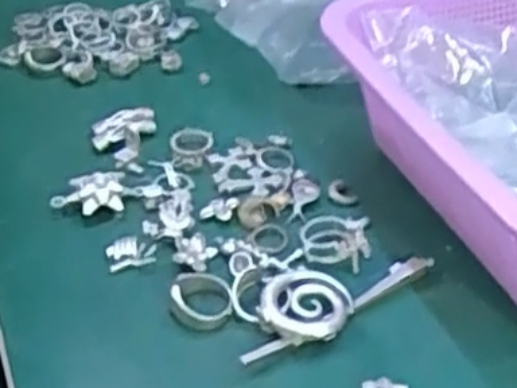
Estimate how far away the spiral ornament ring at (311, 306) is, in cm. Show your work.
Edge pixels: (257, 310), (353, 311)
Actual size: about 4.1 cm
Size in pixels = sqrt((353 - 257)^2 + (311 - 310)^2) = 96 px
Focal length: about 850 px
Distance = focal length * actual size / size in pixels = 850 * 4.1 / 96 = 36.3 cm
